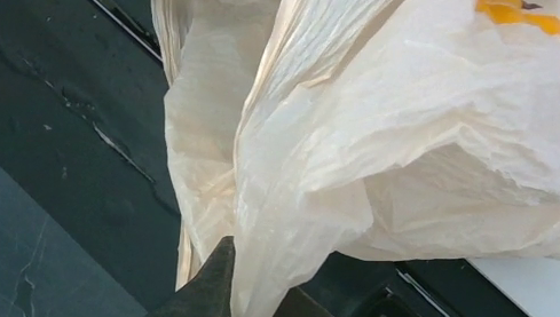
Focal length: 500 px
How far is the spot at (4,168) from me, looking through this camera? In centimetres, please.
Around 34.2 cm
Let me know the depth of the spot at (484,316). In centimetres, please.
Around 29.5 cm
What's the range from the camera to the spot at (38,77)? In centimetres, please.
Around 33.5 cm
Quick one: depth of the spot at (75,32)? In centimetres, please.
Around 33.1 cm
